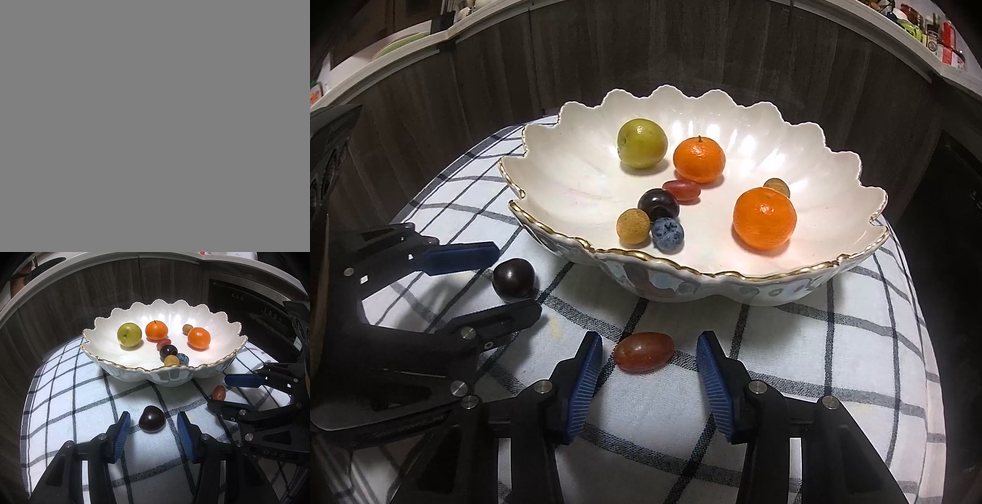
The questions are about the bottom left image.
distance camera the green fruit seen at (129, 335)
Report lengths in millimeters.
197 millimeters.
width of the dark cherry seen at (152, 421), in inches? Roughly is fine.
1 inch.
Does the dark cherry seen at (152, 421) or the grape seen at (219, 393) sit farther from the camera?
The grape.
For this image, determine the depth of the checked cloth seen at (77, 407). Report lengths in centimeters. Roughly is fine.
15 centimeters.
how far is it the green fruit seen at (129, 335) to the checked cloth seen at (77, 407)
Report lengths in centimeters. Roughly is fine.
15 centimeters.
